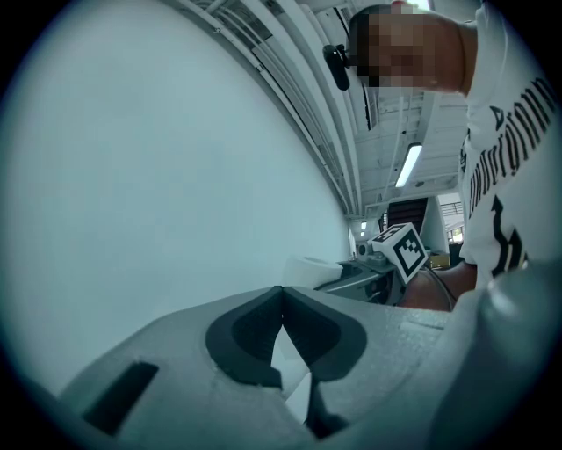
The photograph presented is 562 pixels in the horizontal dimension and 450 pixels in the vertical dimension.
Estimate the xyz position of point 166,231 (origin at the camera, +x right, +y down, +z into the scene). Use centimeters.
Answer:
(-29.5, 2.1, 27.8)

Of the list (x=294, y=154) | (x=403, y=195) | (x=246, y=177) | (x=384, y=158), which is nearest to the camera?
(x=246, y=177)

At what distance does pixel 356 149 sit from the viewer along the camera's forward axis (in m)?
1.799

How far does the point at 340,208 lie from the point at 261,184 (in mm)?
2931

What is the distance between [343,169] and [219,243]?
6.390 ft

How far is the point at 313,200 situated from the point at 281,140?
662 millimetres

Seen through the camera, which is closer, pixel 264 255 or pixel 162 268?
pixel 162 268

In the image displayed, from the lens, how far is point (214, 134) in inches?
16.74

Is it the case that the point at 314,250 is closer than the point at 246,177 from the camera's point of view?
No

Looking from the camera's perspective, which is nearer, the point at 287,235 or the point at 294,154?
the point at 287,235

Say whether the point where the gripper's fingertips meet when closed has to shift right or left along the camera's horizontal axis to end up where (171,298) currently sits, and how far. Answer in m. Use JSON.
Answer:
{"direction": "left", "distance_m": 0.289}

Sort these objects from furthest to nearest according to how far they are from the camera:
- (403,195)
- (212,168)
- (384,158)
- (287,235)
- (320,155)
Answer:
1. (403,195)
2. (384,158)
3. (320,155)
4. (287,235)
5. (212,168)

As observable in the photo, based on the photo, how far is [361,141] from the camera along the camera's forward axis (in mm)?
1625

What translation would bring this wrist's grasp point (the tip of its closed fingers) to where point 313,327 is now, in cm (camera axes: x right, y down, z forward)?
(1.2, 1.1, -4.1)

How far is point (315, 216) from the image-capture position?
133.5 centimetres

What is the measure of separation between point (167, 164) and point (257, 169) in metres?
0.415

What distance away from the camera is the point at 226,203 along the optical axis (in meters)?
0.458

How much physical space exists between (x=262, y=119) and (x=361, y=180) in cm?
270.8

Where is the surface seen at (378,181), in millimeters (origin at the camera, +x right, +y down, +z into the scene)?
(2198, -955, 2547)

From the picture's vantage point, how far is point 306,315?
7.5 cm

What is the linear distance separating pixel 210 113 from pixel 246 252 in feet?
1.917

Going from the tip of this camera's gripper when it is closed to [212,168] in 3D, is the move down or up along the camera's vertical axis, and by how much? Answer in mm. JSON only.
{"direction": "up", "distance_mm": 248}

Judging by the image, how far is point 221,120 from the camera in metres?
0.453

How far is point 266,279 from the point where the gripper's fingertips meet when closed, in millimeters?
514

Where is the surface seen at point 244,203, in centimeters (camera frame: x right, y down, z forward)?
(-15.1, -8.3, 53.2)

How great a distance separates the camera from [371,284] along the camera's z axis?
0.157 metres

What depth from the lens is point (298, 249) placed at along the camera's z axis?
0.897 metres
